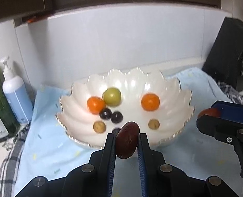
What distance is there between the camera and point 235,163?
226 millimetres

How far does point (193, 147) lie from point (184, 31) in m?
0.373

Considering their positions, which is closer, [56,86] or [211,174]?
[211,174]

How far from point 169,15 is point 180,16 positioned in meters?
0.046

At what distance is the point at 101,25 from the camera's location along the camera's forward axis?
382mm

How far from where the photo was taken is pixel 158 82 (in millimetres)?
407

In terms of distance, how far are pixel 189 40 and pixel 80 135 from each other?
1.500 feet

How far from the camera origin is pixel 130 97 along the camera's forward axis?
42.6 cm

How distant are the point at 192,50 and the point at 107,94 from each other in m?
0.355

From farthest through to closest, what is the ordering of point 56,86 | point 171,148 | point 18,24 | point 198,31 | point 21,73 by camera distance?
point 198,31 → point 56,86 → point 21,73 → point 18,24 → point 171,148

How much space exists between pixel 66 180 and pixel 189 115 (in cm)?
24.8

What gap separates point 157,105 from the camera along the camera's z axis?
369 mm

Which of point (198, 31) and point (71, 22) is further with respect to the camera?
point (198, 31)

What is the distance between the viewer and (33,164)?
0.265 m

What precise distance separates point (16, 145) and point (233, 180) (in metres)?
0.440

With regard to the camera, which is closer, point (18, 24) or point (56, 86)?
point (18, 24)

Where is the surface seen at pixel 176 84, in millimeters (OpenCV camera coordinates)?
(132, -33, 365)

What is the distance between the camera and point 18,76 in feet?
1.213

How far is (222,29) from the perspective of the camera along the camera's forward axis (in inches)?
15.24

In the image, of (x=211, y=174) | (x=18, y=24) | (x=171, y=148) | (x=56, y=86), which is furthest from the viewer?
(x=56, y=86)

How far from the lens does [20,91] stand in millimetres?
329

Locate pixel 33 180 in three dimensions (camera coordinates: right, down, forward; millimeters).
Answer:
(-46, 43, 66)

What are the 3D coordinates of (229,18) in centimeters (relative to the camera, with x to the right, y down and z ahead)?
(32.3, -24.1, 35.8)
